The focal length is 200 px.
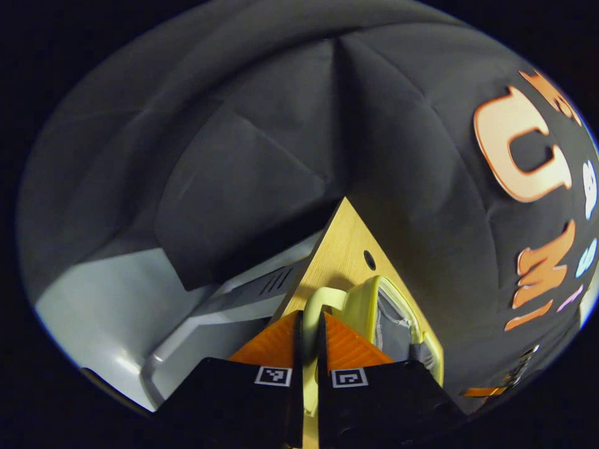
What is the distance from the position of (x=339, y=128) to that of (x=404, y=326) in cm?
51.1

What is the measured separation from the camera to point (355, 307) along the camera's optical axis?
0.174 m

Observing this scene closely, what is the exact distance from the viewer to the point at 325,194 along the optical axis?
56.0 centimetres

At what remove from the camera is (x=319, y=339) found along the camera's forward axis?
10.1 centimetres

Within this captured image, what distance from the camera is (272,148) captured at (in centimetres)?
46.0

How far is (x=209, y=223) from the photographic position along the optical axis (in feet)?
1.834

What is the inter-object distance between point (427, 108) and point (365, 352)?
1.662 ft

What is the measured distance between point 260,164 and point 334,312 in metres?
0.430

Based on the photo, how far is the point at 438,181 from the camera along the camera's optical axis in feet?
1.270

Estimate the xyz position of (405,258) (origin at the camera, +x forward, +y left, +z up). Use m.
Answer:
(0.553, -0.331, -0.120)

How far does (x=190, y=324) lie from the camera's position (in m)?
0.558

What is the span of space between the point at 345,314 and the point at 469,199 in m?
0.464

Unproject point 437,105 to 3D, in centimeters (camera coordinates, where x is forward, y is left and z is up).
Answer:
(29.3, -30.7, 31.3)

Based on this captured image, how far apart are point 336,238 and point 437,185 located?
0.987 ft

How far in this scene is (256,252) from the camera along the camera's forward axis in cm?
66.0

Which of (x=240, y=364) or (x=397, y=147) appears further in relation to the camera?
(x=397, y=147)

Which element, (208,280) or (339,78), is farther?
(208,280)

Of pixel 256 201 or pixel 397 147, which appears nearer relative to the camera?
pixel 397 147

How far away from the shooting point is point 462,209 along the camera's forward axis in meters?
0.388

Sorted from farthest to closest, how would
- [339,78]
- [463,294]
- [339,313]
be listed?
[463,294], [339,78], [339,313]

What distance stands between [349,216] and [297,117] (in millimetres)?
313

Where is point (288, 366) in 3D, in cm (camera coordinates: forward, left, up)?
(7.0, 0.6, -7.4)

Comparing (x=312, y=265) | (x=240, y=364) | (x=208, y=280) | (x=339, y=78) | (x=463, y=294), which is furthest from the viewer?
(x=208, y=280)
